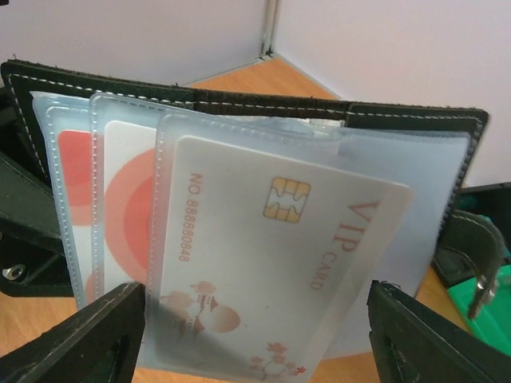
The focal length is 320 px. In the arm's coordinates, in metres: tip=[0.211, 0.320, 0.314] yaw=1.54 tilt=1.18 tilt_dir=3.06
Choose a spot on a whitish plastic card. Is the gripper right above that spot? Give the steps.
Whitish plastic card: at (272, 242)
Spot straight below the gripper: (255, 300)
Offset right in the image ≈ 0.003 m
Offset up in the image ≈ 0.007 m
Image right, in the arm's axes = (cos(yaw), sin(yaw)) = (cos(1.54), sin(1.54)) = (0.031, 1.000)
Image up, in the arm's axes = (-sin(yaw), cos(yaw)) = (-1.000, 0.031)
Move = offset right × image right + offset up × image up = 0.003 × (0.031, 1.000) + 0.007 × (-1.000, 0.031) = (-0.007, 0.003) m
Target = tip + move = (0.211, 0.320) + (-0.007, 0.003) = (0.204, 0.323) m
Distance to move = √((-0.007)² + 0.003²) = 0.008 m
Lined up (within 0.02 m)? 0.008 < 0.02, so yes
